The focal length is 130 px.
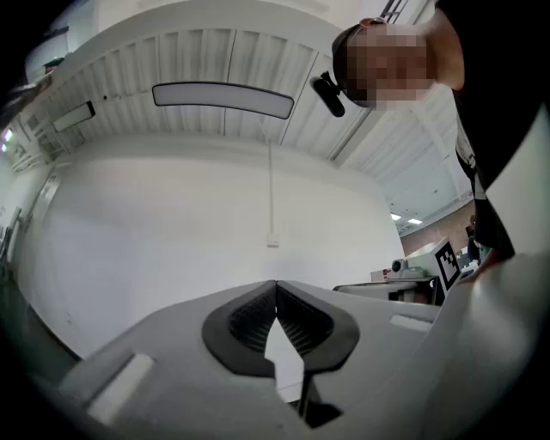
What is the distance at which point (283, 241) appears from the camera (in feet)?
3.441

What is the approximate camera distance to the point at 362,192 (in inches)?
71.40

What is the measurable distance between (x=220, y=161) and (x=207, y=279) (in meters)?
1.180

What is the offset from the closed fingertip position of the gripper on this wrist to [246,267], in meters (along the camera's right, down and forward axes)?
(-0.204, 0.303, 0.761)

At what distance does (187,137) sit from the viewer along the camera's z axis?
1383mm

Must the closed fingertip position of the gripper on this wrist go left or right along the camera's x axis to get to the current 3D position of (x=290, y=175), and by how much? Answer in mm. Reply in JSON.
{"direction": "right", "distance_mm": 192}

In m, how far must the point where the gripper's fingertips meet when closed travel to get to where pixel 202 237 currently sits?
0.952

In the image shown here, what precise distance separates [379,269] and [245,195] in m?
1.694

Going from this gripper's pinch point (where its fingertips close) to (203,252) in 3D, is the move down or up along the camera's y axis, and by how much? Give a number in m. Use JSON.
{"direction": "down", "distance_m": 0.195}

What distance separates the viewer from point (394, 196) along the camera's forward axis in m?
2.684

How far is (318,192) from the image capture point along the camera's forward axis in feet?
4.826

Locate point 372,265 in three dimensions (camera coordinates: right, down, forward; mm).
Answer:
(1105, 536, 1197)

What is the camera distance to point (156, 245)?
0.757 metres

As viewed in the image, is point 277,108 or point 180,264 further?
point 277,108

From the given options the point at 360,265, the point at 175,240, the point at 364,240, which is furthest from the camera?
the point at 364,240

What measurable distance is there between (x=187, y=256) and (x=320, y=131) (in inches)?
82.52

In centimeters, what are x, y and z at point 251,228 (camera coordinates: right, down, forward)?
(-18.1, 8.6, 102.9)

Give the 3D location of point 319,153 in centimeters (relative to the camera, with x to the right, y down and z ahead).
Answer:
(73.0, -103.2, 189.4)

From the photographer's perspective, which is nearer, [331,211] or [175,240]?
[175,240]

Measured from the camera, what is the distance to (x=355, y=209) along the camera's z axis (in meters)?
1.542

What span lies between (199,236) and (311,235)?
935mm

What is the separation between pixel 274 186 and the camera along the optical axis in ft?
4.325

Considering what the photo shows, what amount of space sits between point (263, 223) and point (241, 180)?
1.688ft

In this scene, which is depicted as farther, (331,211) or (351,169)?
(351,169)

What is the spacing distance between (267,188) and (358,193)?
144.2cm

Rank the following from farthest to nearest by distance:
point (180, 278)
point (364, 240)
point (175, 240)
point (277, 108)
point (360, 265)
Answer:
point (364, 240) > point (360, 265) > point (277, 108) > point (175, 240) > point (180, 278)

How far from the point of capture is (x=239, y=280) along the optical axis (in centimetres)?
81.6
